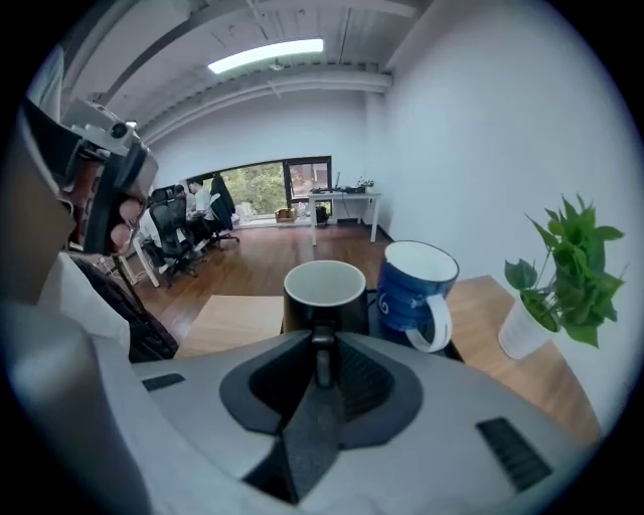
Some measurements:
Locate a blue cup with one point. (x=415, y=291)
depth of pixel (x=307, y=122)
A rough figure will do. 2.3 meters.
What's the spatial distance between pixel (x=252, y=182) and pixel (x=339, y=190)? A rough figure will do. 2.2 meters.
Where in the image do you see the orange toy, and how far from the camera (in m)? Not in view.
